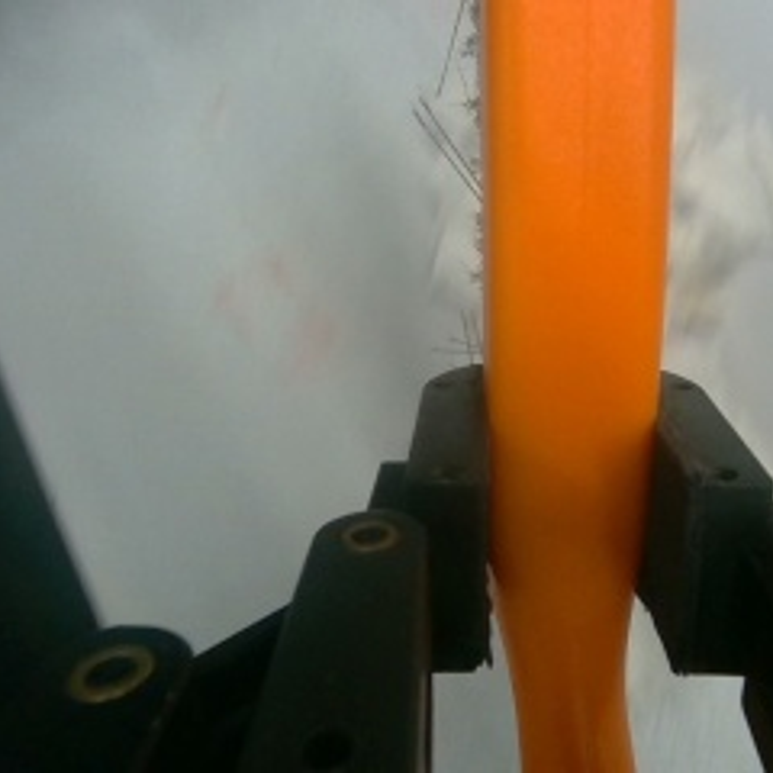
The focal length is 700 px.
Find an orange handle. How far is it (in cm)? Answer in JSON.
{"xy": [578, 53], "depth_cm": 7.7}
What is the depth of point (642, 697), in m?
0.21
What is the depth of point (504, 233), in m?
0.08
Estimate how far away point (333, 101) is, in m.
0.27
